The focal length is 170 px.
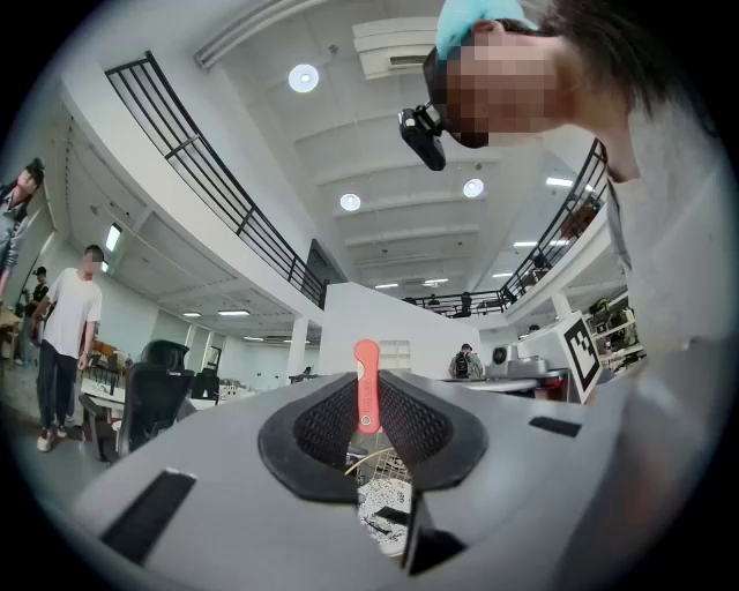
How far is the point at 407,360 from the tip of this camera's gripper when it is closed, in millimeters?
4169

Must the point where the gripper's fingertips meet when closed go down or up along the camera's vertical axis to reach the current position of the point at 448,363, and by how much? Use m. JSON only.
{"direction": "down", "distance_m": 1.660}

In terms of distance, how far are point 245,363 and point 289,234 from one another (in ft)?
18.485

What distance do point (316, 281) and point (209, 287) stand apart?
2827 mm

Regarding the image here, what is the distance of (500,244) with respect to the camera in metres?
6.173

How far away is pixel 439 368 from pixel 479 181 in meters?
4.697

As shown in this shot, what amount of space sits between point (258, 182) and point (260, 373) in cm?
646.3

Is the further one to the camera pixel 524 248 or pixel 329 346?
pixel 524 248

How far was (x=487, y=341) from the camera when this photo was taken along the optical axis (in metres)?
5.580

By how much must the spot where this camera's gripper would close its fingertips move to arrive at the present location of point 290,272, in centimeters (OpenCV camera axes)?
(-176.6, -46.3, 358.3)

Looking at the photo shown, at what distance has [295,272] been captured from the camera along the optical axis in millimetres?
4002

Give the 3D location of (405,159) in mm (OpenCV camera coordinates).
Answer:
(1023, -3634, 4076)

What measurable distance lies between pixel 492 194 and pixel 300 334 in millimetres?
7263

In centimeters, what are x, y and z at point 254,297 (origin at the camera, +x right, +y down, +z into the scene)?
(-256.5, 13.6, 350.0)

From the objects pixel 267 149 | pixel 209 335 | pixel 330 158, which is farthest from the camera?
pixel 209 335

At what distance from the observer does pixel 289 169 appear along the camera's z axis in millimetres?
3528

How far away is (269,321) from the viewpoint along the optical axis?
489.4 cm

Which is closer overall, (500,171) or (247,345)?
(500,171)

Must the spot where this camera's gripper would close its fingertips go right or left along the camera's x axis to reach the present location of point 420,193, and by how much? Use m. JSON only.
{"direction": "right", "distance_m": 1.667}

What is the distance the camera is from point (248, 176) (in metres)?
2.456

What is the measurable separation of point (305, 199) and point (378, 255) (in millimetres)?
3919

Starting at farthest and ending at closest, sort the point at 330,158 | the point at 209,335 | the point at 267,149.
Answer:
1. the point at 209,335
2. the point at 330,158
3. the point at 267,149

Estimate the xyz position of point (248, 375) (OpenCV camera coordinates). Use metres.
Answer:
(-4.712, 3.333, 5.645)

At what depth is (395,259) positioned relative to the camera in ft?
24.856

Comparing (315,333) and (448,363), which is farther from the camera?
(315,333)

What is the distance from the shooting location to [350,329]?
4.412m

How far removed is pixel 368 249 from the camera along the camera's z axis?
23.255 ft
